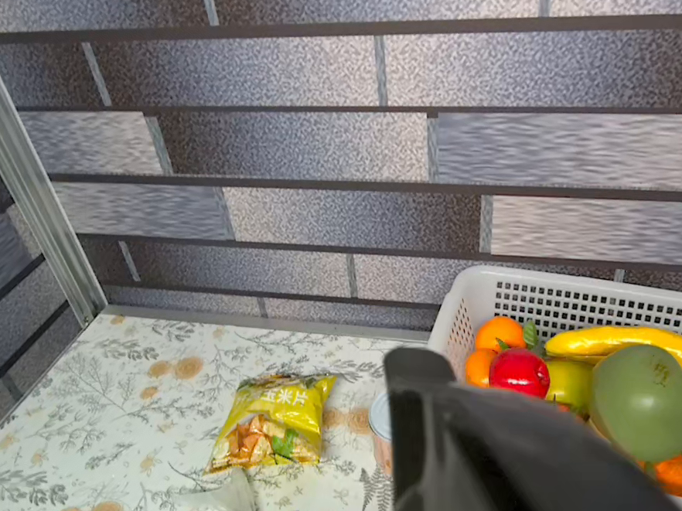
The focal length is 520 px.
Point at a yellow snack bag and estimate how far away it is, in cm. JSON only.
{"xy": [273, 426], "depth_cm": 58.1}
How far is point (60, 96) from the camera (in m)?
0.667
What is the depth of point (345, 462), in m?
0.590
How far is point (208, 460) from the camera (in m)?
0.580
